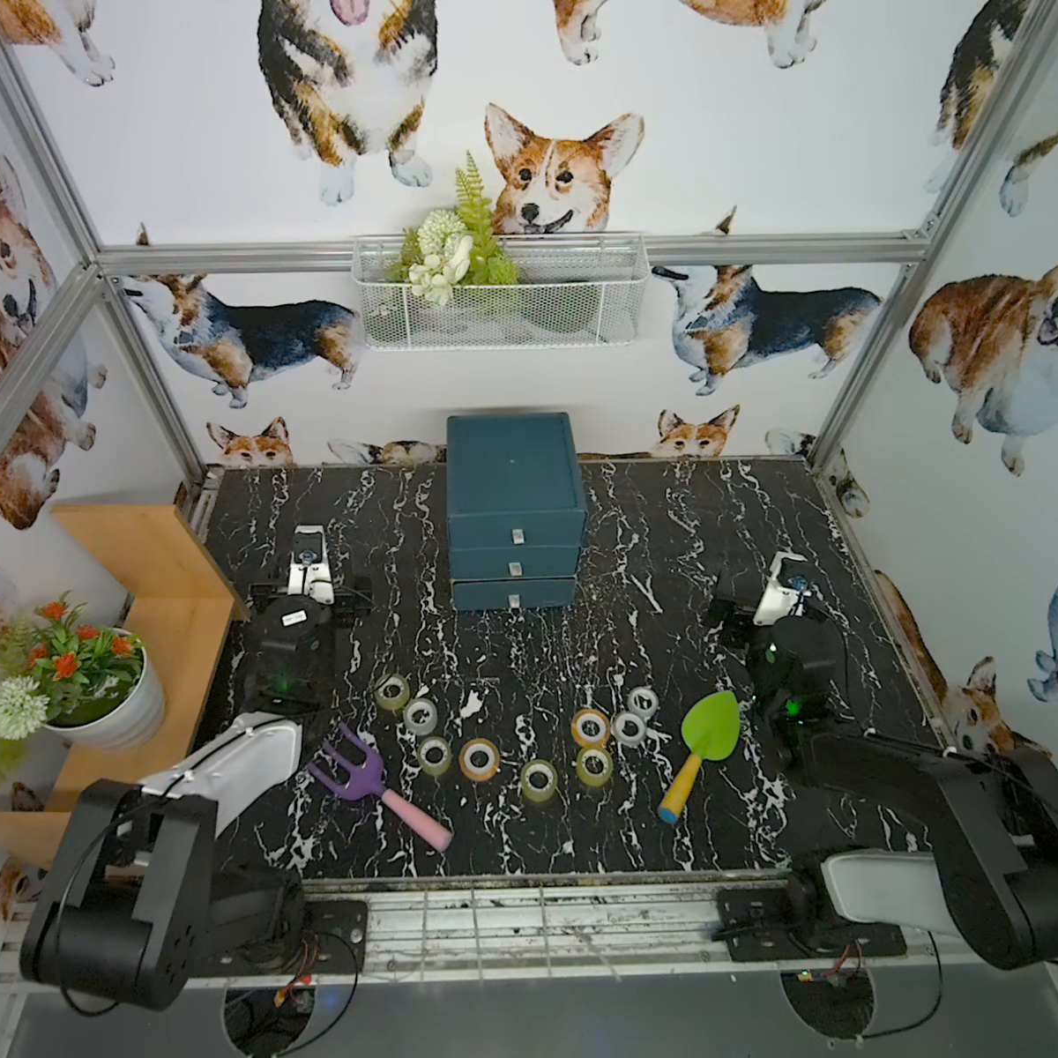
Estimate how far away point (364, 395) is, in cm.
115.3
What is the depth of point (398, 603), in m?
1.053
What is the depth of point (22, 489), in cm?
79.0
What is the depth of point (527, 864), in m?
0.805
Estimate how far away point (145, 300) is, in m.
1.003
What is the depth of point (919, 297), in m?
0.997
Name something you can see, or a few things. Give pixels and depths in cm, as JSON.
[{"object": "green toy shovel", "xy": [711, 730], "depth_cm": 91.4}, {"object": "fern and white flowers", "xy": [444, 250], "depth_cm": 80.6}, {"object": "white wire basket", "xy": [570, 292], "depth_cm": 86.2}, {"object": "purple toy garden fork", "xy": [364, 779], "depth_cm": 86.7}, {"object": "potted red flower plant", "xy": [100, 689], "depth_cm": 76.7}]
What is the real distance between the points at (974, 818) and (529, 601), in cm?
62.5
